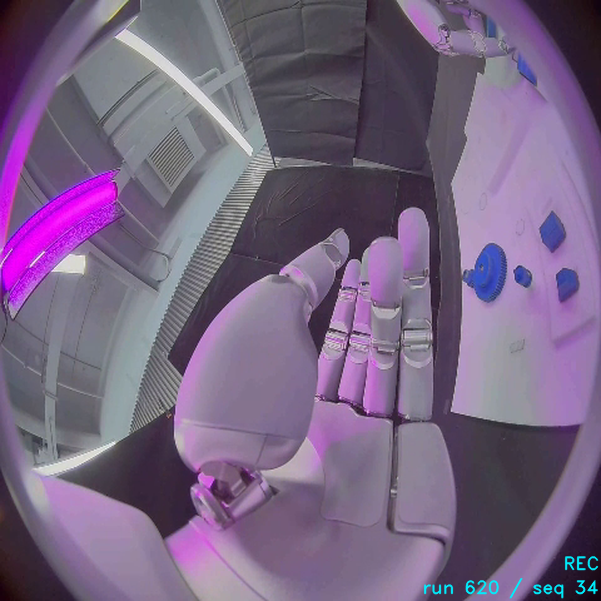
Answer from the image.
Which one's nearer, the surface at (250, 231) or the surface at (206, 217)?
the surface at (250, 231)
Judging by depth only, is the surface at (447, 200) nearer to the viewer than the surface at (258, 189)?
yes
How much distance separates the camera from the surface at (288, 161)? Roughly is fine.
about 1.3 m
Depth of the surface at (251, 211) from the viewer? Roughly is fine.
about 1.2 m
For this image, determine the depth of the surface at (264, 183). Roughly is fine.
about 1.3 m
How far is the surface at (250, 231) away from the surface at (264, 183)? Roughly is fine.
about 0.4 m
